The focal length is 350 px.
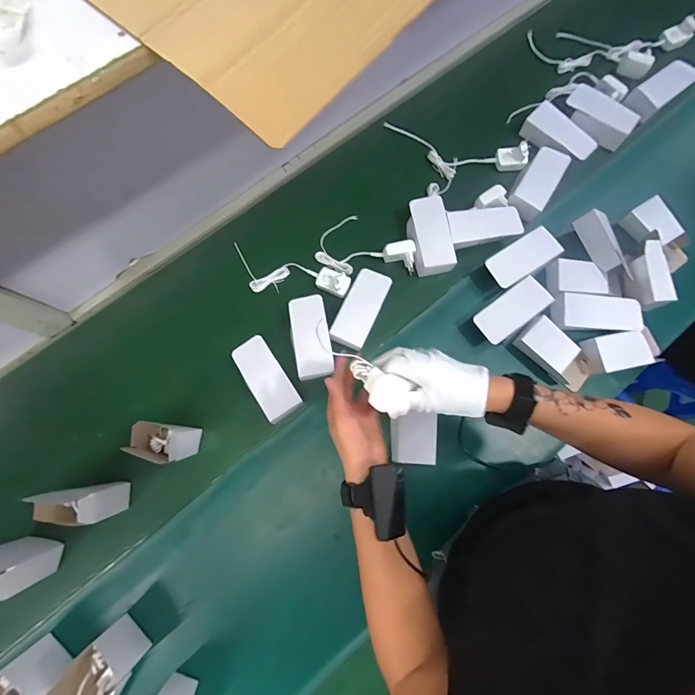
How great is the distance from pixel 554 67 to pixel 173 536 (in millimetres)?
1241

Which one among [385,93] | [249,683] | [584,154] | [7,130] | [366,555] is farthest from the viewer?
[385,93]

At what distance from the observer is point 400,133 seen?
0.747 m

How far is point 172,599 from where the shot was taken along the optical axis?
58.3 cm

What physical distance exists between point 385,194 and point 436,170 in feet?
0.405

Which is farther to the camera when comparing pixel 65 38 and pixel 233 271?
pixel 233 271

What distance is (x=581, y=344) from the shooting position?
63.8 cm

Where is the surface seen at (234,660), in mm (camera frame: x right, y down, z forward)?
(-190, 526, 587)

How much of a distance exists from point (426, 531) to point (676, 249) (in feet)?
2.442

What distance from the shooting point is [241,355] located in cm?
60.9

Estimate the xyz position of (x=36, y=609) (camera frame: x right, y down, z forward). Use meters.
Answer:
(-0.564, 0.476, 0.633)

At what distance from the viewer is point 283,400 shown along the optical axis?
597 millimetres

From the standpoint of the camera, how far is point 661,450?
335 millimetres

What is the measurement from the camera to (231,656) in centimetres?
58.8

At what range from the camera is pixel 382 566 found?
0.361 m

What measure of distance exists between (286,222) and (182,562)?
26.67 inches

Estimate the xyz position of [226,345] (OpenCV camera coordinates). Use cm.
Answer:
(-27.3, -0.5, 78.6)

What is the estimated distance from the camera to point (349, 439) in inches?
15.34

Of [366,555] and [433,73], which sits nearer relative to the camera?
[366,555]

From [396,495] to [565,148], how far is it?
781 millimetres

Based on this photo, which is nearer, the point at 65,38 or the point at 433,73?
the point at 65,38

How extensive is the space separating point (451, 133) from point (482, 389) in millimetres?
666

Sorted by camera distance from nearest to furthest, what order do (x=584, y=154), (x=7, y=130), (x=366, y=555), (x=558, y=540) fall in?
(x=7, y=130)
(x=558, y=540)
(x=366, y=555)
(x=584, y=154)
